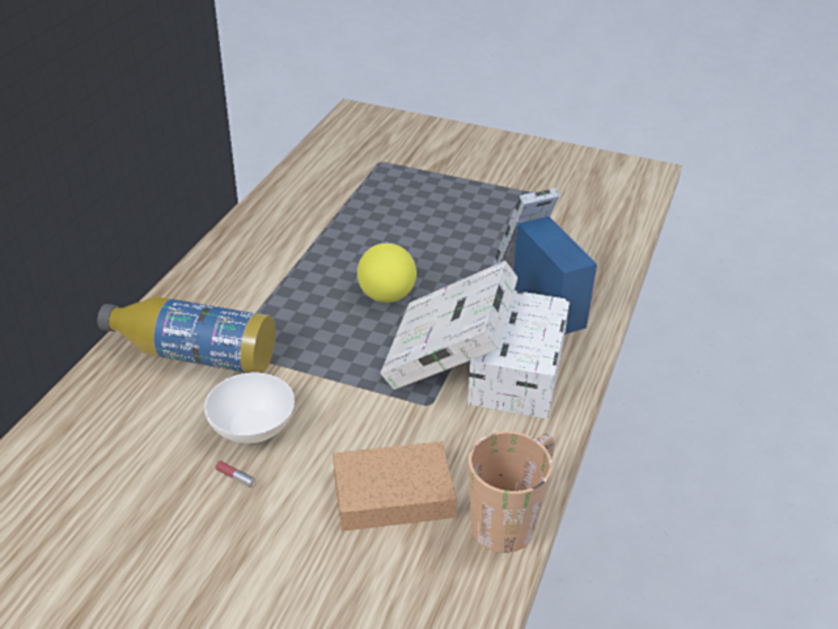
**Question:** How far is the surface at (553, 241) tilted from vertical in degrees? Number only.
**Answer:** 90

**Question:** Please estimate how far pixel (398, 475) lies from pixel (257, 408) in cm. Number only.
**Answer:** 19.0

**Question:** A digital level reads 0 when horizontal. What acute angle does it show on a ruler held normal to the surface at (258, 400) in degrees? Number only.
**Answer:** 46

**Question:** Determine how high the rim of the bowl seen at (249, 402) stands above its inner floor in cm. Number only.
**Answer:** 3.3

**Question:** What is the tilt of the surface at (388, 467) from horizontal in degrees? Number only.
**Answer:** 0

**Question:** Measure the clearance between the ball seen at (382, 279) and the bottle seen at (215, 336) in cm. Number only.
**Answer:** 12.4

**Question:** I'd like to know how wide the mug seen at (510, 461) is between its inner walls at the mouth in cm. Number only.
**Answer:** 6.9

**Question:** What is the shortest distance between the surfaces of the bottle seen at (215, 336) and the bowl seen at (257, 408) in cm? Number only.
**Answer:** 1.8

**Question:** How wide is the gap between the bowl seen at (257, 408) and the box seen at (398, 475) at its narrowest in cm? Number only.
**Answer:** 6.2

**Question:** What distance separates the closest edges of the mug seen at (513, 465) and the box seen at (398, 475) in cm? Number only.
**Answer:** 1.3

